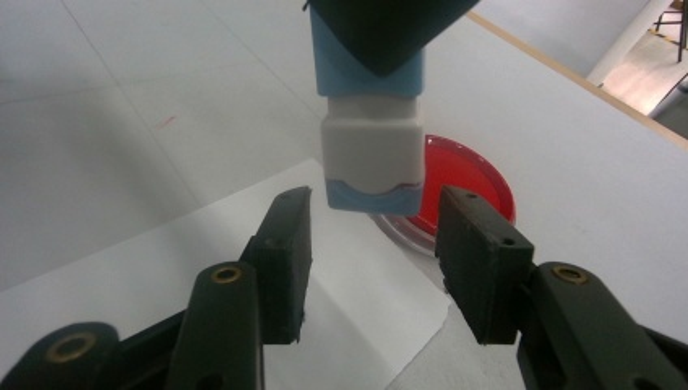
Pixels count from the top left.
please estimate depth for the spot at pixel (328,303)
Report lengths in centimetres. 14.1
closer one? the spot at pixel (333,350) / the spot at pixel (666,25) spot at pixel (333,350)
the depth at the spot at pixel (135,330) (centimetres)? 11.8
ok so the spot at pixel (20,164) and the spot at pixel (656,86), which one is further away from the camera in this shot spot at pixel (656,86)
How far into the scene is the spot at pixel (636,262), counting from the camera (centimetres)? 20.3
Quick check: how far is the spot at pixel (636,262) from the spot at pixel (666,25) (centimetres)? 387.2
How distant is the spot at pixel (656,86) from the spot at pixel (20,164) (centimetres)? 307.8
